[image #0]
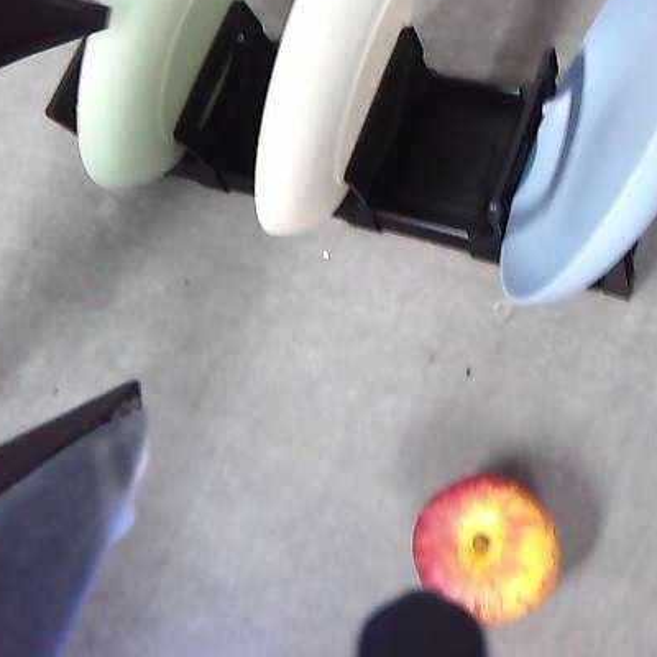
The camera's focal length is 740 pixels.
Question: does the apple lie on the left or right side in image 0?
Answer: right

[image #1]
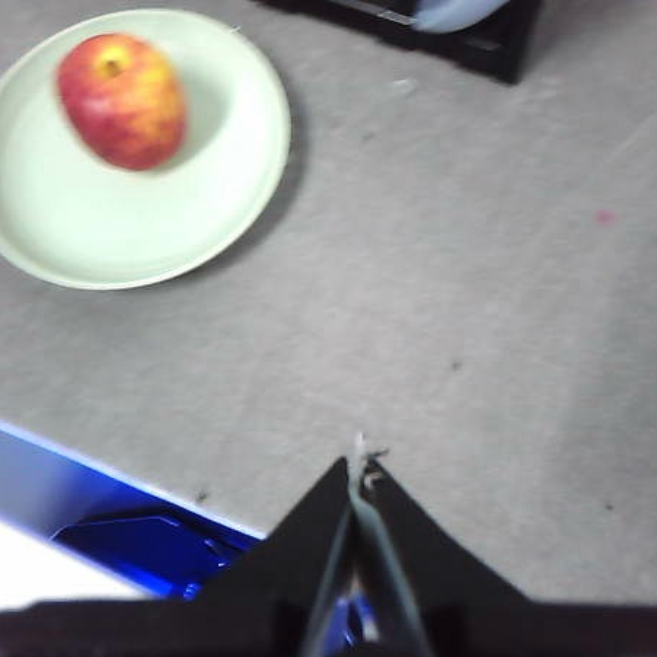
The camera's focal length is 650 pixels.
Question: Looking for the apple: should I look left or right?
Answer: left

